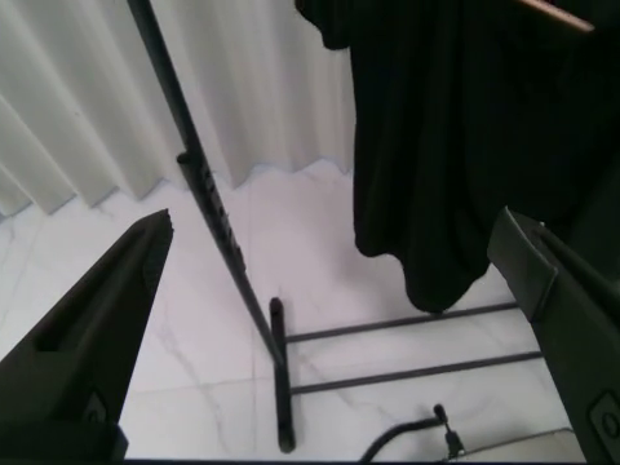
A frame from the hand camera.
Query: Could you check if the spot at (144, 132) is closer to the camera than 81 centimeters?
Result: No.
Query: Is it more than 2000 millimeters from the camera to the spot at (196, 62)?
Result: No.
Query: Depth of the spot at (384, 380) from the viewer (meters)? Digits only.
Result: 1.067
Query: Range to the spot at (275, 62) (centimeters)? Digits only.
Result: 121.6
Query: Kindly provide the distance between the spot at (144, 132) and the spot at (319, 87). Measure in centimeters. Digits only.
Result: 58.7
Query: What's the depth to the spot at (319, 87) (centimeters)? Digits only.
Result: 133.5
